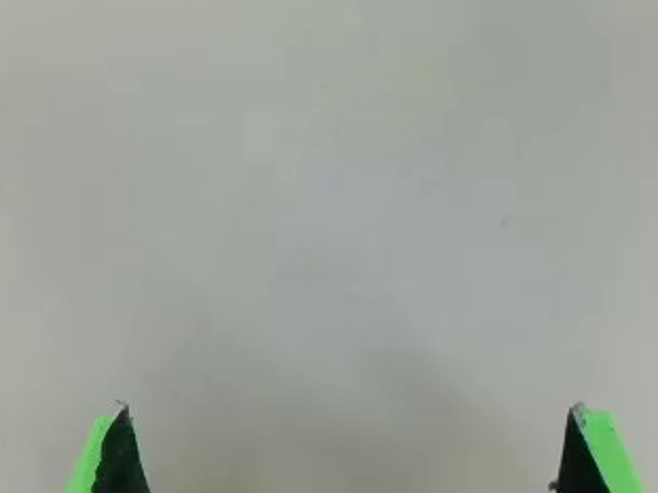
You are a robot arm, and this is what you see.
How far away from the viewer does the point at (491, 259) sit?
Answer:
approx. 26.3 centimeters
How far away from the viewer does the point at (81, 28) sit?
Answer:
approx. 25.5 centimeters
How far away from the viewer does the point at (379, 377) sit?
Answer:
approx. 25.3 centimeters
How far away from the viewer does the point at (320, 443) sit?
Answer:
approx. 24.8 centimeters
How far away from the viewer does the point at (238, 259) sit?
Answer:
approx. 25.2 centimeters
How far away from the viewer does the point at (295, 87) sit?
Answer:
approx. 26.2 centimeters
